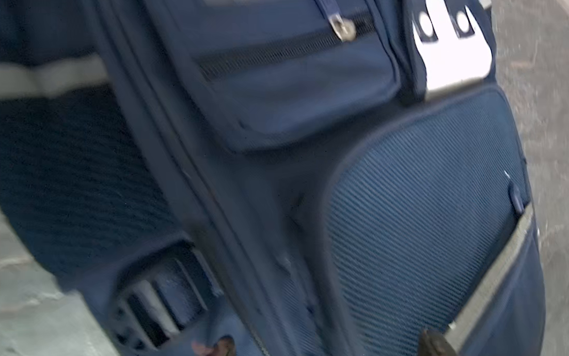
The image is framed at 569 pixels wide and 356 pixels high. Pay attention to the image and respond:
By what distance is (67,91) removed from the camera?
0.14 metres

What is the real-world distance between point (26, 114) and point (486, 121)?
0.25 m

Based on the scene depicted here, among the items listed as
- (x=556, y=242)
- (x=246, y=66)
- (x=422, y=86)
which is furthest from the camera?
(x=556, y=242)

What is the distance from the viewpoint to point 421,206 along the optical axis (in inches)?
6.93

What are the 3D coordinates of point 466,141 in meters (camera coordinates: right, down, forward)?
(0.119, -0.022, 0.210)

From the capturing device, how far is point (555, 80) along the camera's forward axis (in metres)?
0.54

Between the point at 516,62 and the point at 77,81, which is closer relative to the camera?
the point at 77,81

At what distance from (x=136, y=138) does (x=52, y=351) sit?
13.3 cm

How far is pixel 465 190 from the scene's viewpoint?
0.673 ft

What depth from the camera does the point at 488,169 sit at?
226 mm

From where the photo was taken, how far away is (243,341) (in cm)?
16.6

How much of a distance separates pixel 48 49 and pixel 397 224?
159 millimetres

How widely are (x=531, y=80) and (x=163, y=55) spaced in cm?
56.6

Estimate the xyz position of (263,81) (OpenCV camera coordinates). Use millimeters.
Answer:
(-8, -39, 151)

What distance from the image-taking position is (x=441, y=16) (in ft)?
0.74

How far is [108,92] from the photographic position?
0.485 feet

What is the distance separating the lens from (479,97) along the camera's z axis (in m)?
0.23

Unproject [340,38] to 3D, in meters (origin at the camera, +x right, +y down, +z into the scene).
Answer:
(0.031, -0.071, 0.183)

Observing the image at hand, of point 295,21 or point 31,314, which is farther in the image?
point 31,314

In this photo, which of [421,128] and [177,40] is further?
[421,128]

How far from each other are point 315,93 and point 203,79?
0.170 feet

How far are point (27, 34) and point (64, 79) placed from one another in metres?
0.02

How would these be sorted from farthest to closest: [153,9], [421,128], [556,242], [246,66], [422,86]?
[556,242], [422,86], [421,128], [246,66], [153,9]
